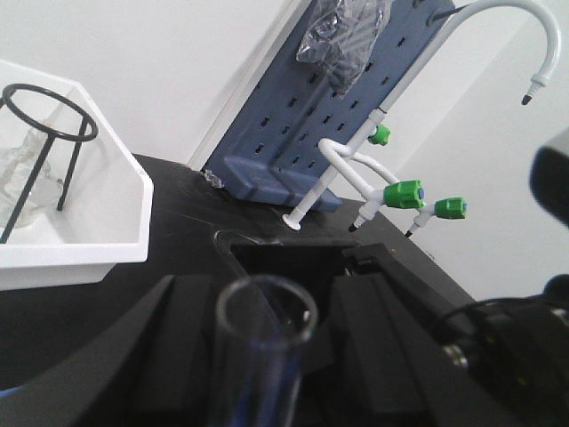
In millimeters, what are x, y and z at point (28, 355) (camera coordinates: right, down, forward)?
(-188, 122, 336)

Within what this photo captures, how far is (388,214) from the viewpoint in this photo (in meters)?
1.49

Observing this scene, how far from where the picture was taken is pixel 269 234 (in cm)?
78.6

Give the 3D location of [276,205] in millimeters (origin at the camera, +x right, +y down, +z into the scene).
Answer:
(5, 23, 914)

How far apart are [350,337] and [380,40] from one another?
2.853 feet

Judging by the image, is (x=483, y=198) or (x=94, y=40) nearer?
(x=94, y=40)

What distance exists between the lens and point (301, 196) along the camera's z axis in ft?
3.02

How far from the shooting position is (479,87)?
4.368 feet

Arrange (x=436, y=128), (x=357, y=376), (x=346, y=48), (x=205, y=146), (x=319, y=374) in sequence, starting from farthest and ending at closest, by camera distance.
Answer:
(x=436, y=128)
(x=205, y=146)
(x=346, y=48)
(x=319, y=374)
(x=357, y=376)

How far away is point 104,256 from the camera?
38.7 centimetres

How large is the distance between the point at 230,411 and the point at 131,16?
57.7cm

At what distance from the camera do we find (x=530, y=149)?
1.23 metres

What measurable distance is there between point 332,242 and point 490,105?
72.2 centimetres

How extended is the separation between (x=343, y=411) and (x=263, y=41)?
0.71 metres

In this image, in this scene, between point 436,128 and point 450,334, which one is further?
point 436,128

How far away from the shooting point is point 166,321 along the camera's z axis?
0.323ft

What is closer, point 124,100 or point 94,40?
point 94,40

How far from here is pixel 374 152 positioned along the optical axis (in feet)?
4.24

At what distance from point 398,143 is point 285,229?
0.65 metres

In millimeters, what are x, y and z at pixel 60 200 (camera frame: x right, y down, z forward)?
(-229, 6, 469)

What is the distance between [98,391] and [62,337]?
342mm

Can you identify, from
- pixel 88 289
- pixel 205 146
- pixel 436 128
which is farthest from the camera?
pixel 436 128

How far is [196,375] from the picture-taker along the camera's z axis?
0.09 meters
